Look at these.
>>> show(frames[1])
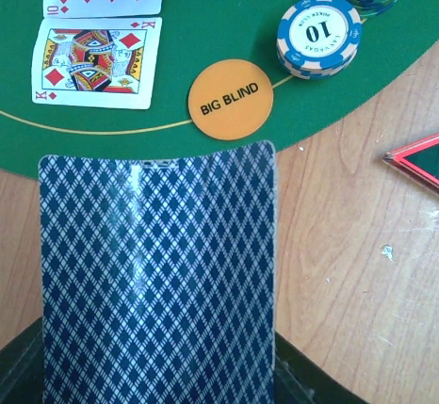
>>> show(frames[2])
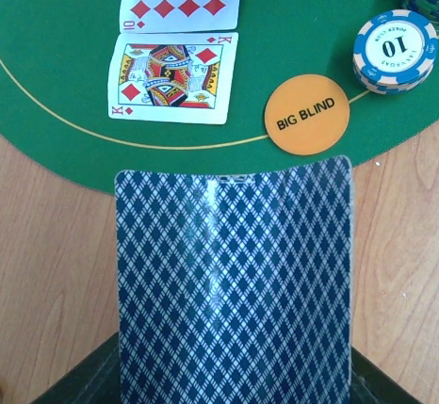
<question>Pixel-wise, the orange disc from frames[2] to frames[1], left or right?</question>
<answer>Left</answer>
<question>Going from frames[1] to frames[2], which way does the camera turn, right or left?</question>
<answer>Left</answer>
